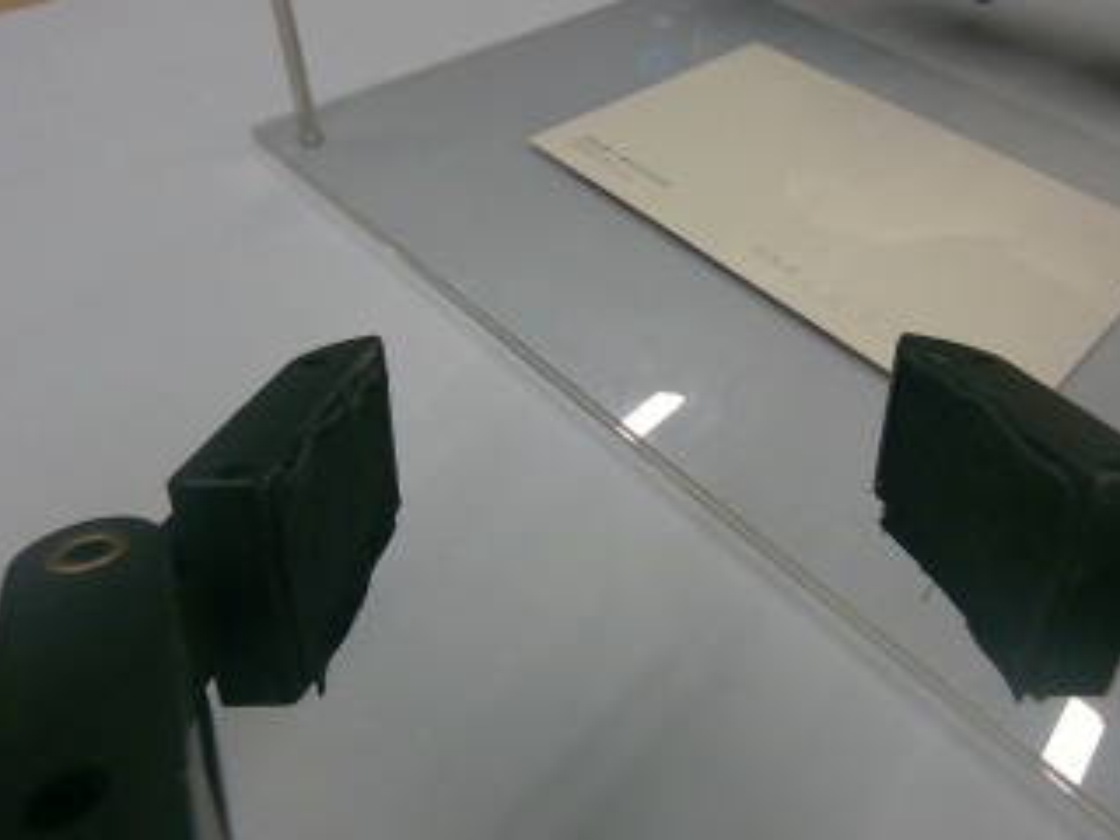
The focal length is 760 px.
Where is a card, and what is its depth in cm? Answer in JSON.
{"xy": [880, 211], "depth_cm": 25.6}
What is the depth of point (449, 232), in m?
0.238
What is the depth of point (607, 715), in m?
0.144
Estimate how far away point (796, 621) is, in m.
0.159
